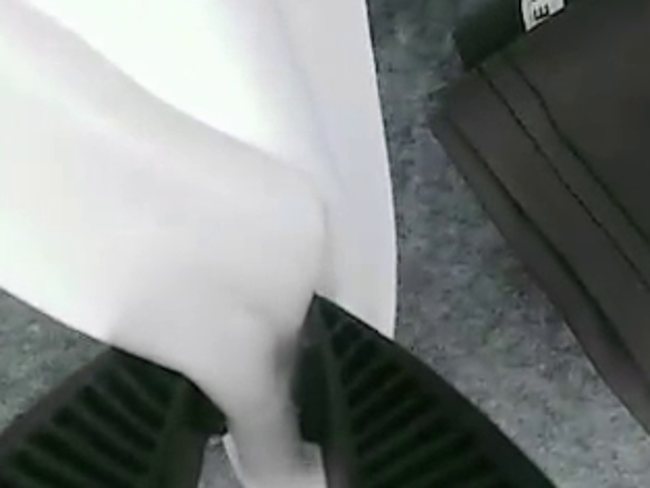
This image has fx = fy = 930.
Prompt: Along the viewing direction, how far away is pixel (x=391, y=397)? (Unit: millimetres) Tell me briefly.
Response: Close to 109 millimetres.

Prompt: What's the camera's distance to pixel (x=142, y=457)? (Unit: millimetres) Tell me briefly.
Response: Maybe 101 millimetres.

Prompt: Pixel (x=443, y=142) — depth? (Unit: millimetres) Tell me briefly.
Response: Depth: 210 millimetres.

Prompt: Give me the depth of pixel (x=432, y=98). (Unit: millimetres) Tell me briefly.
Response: I'd estimate 228 millimetres.

